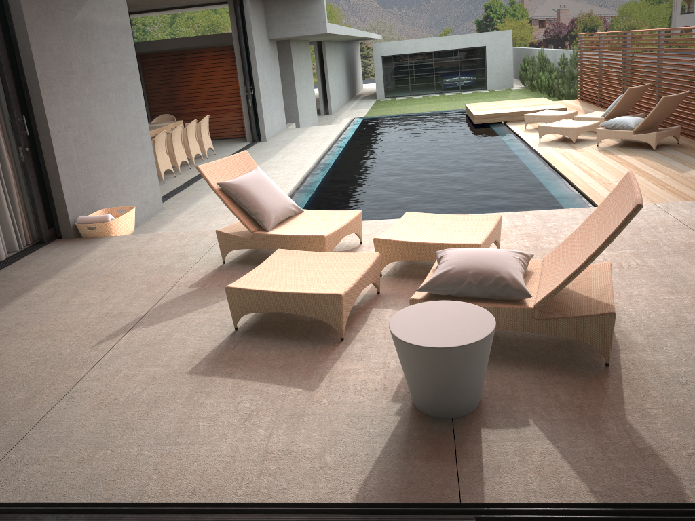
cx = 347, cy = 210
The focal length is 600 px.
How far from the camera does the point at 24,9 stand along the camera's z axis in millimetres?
5647

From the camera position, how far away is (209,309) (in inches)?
160

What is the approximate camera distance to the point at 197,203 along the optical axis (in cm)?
853

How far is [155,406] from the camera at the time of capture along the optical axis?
2.97m

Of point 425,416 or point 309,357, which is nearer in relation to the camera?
point 425,416

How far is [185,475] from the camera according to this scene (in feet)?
8.05

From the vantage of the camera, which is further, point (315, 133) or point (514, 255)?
point (315, 133)

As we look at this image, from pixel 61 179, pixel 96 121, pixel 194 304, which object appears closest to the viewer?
pixel 194 304

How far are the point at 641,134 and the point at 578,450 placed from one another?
795cm

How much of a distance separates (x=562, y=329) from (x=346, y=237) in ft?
8.71

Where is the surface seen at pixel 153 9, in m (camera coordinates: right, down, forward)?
(-4.61, -4.78, 14.26)

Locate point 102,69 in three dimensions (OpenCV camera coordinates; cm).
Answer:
(-285, -163, 696)

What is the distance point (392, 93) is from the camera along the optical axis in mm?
30573

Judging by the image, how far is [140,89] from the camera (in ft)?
25.9

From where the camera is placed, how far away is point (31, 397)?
3174 mm

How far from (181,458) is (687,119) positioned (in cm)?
992

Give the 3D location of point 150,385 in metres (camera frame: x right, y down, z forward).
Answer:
(-1.04, 0.93, 3.17)

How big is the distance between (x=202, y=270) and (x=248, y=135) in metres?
9.66

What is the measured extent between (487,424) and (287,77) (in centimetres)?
1621

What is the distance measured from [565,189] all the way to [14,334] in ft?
20.0

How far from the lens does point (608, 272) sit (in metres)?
3.34

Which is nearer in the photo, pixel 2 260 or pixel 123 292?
pixel 123 292

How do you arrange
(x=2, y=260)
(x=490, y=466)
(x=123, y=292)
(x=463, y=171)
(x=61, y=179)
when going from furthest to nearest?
(x=463, y=171) → (x=61, y=179) → (x=2, y=260) → (x=123, y=292) → (x=490, y=466)
